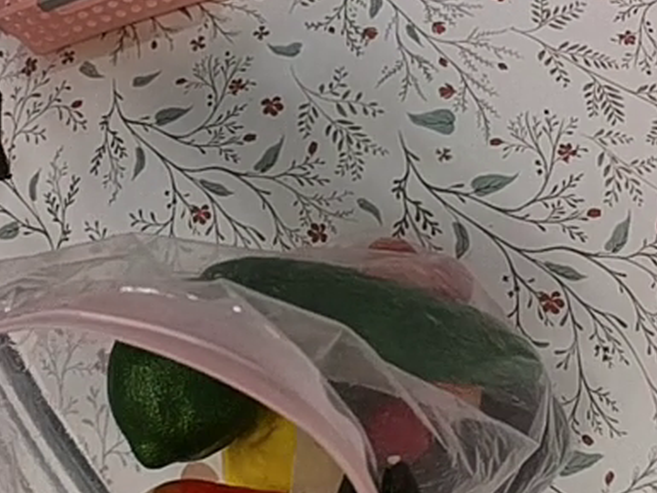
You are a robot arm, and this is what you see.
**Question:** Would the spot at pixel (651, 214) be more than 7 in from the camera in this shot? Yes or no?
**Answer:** yes

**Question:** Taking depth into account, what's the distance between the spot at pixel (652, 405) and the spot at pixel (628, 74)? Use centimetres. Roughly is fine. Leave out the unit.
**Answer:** 24

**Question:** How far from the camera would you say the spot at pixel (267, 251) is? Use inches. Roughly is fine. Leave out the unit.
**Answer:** 16

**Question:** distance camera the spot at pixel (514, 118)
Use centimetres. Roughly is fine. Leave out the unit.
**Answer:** 39

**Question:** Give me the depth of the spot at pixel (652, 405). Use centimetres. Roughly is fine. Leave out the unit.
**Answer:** 33

